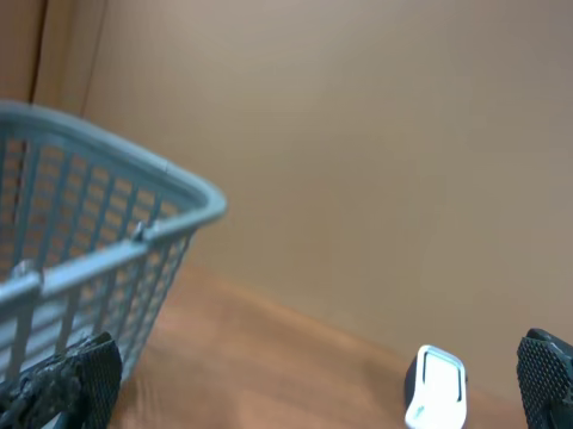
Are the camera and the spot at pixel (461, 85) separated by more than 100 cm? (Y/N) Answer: N
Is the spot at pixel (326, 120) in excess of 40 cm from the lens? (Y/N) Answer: Y
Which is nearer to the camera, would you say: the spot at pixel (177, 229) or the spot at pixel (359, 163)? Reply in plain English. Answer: The spot at pixel (177, 229) sits closer.
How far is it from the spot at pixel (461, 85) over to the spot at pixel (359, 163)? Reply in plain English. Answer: Around 21.8 cm, point to point.
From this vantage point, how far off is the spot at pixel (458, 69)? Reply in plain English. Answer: About 62.7 cm from the camera.
